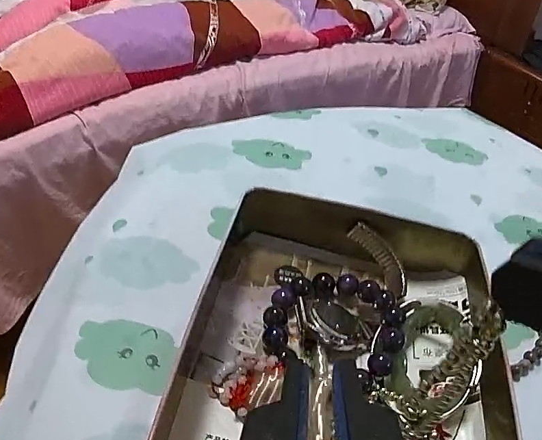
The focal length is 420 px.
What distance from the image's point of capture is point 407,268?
0.876ft

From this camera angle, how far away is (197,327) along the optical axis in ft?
0.615

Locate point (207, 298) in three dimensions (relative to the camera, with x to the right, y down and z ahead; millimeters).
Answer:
(-31, 37, 196)

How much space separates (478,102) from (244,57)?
1.089 metres

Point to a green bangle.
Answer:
(428, 316)

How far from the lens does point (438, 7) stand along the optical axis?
1.472 metres

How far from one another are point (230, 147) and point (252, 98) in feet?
1.960

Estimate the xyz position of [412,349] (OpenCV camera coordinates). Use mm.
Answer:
(80, 73, 223)

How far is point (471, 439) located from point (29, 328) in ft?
0.891

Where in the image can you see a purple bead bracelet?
(345, 285)

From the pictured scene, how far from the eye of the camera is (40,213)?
69.0 cm

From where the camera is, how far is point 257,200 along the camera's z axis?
25.8cm

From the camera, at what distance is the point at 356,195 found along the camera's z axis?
33.0cm

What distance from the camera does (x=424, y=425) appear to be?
170 millimetres

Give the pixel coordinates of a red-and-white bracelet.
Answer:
[241,385]

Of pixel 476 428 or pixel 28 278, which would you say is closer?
pixel 476 428

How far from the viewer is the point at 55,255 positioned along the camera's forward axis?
0.747m

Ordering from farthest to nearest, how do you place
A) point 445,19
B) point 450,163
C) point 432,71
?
point 445,19
point 432,71
point 450,163

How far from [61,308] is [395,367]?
195mm

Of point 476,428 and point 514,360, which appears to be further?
point 514,360

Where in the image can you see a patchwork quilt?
(147,44)

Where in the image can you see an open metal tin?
[192,343]
